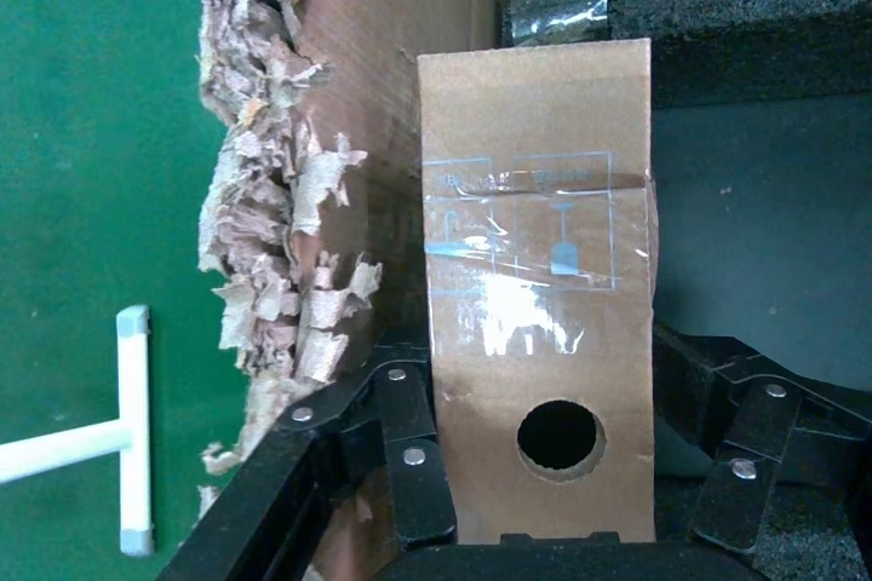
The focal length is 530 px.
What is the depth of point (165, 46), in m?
0.356
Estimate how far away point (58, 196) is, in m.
0.382
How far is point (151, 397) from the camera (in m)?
0.376
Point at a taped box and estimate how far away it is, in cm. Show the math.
Pixel: (539, 304)
Endpoints: (429, 300), (653, 291)
Apparent size = sqrt((653 - 429)^2 + (300 - 291)^2) = 224 px
Actual size: about 5.3 cm
Depth = focal length * actual size / apparent size = 530 * 5.3 / 224 = 12.5 cm
